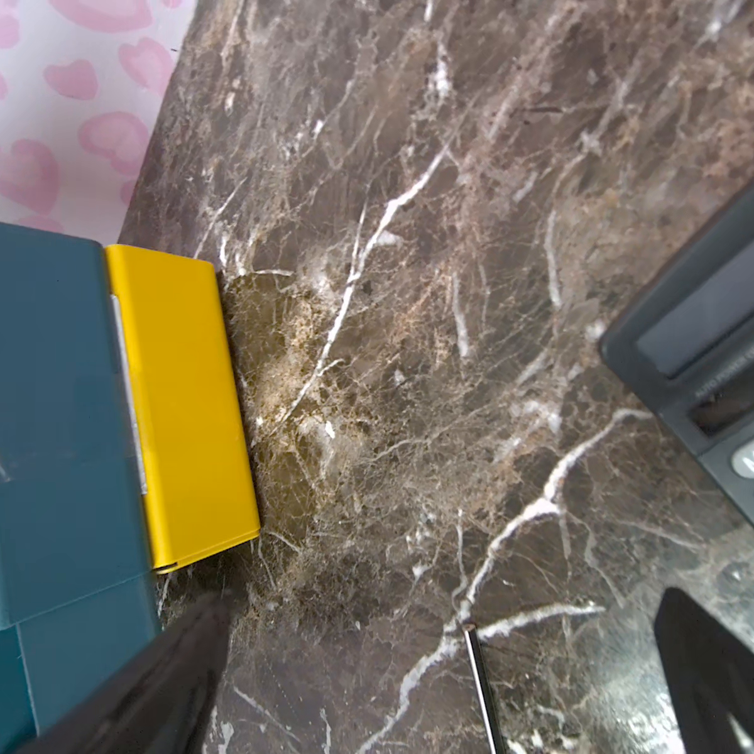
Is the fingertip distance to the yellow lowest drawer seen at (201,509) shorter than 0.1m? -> No.
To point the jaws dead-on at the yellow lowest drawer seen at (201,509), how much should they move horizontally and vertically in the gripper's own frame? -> Left: 0.153m, down: 0.106m.
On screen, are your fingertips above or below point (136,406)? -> Below.
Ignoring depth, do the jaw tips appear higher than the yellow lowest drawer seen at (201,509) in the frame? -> No.
